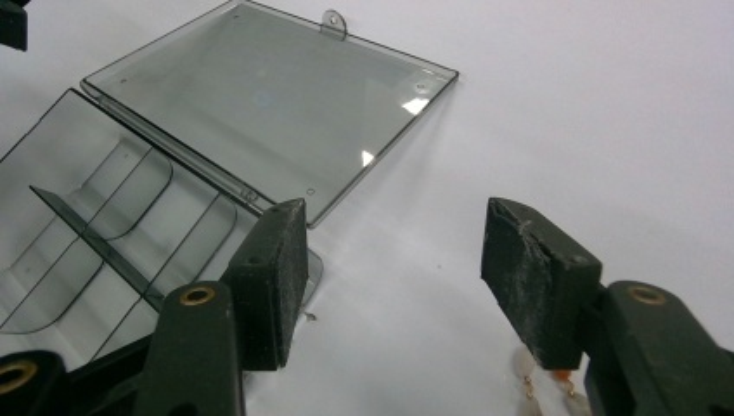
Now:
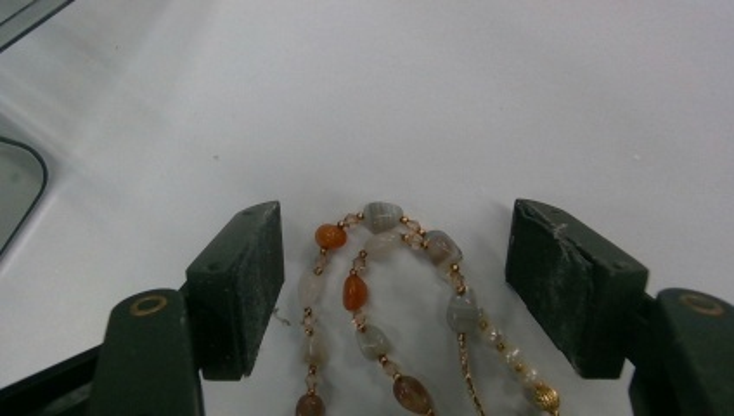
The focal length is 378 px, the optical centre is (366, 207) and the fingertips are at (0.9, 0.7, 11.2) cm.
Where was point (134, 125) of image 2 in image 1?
[376, 244]
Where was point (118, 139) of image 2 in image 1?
[365, 253]
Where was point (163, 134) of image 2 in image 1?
[398, 250]
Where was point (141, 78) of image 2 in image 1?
[380, 213]
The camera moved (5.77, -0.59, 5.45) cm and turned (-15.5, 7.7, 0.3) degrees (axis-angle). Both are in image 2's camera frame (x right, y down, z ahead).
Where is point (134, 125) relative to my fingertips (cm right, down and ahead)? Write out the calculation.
In image 1: (376, 244)
Lens distortion: small
Corrected for the turn = (376, 244) rotated by (15.5, -7.7, -0.3) degrees = (324, 141)
Shift in x = 324 - 134 = 190 px
Pixels from centre = 324 - 366 = -42 px
Depth = (focal length * move right - pixels from centre * move ahead) / shift = (378 * 5.77 - (-42) * 5.45) / 190 = (2181.06 - (-228.9)) / 190 = 2409.96 / 190 = 12.7 cm
Right of the camera = (x - centre x) * depth / focal length = (134 - 366) * 12.7 / 378 = -7.8 cm
Down from the camera = (y - centre y) * depth / focal length = (125 - 207) * 12.7 / 378 = -2.8 cm
From the fingertips = (right, down, depth) - fingertips = (-7.8, -2.8, 12.7) - (0.9, 0.7, 11.2) = (-8.7, -3.5, 1.5) cm
Between the fingers? no
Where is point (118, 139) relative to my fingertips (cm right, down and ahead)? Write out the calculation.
In image 1: (365, 253)
Lens distortion: small
Corrected for the turn = (365, 253) rotated by (15.5, -7.7, -0.3) degrees = (313, 150)
Shift in x = 313 - 118 = 195 px
Pixels from centre = 313 - 366 = -53 px
Depth = (focal length * move right - pixels from centre * move ahead) / shift = (378 * 5.77 - (-53) * 5.45) / 195 = (2181.06 - (-288.85)) / 195 = 2469.91 / 195 = 12.7 cm
Right of the camera = (x - centre x) * depth / focal length = (118 - 366) * 12.7 / 378 = -8.3 cm
Down from the camera = (y - centre y) * depth / focal length = (139 - 207) * 12.7 / 378 = -2.3 cm
From the fingertips = (right, down, depth) - fingertips = (-8.3, -2.3, 12.7) - (0.9, 0.7, 11.2) = (-9.2, -3.0, 1.5) cm
Between the fingers? no
